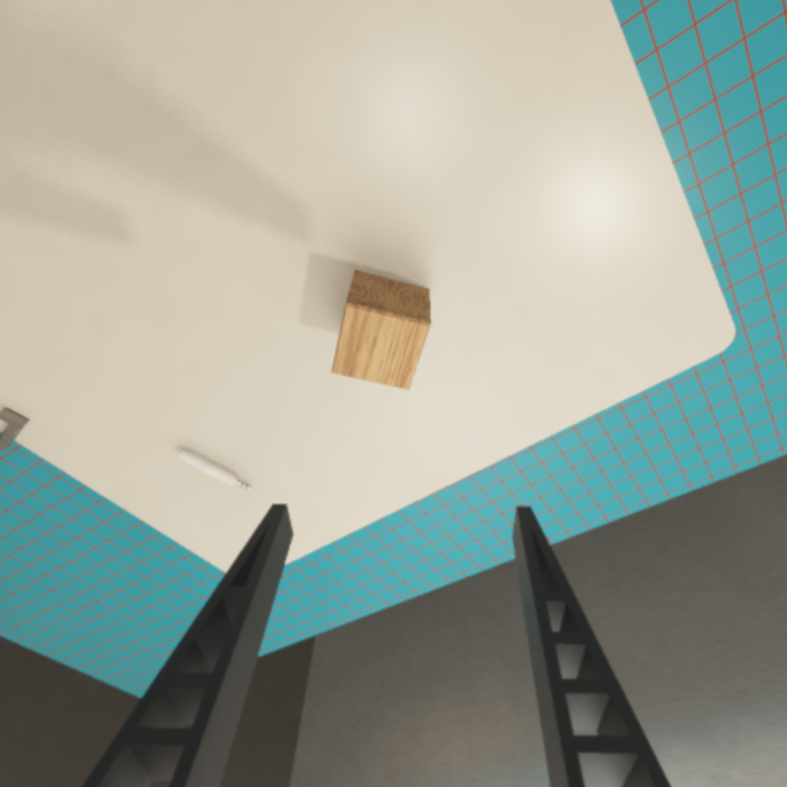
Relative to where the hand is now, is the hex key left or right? left
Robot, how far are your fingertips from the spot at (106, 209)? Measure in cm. 22.2
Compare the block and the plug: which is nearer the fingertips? block
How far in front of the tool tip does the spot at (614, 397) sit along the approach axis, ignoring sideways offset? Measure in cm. 16.2
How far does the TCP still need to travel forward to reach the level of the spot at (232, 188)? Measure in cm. 15.0
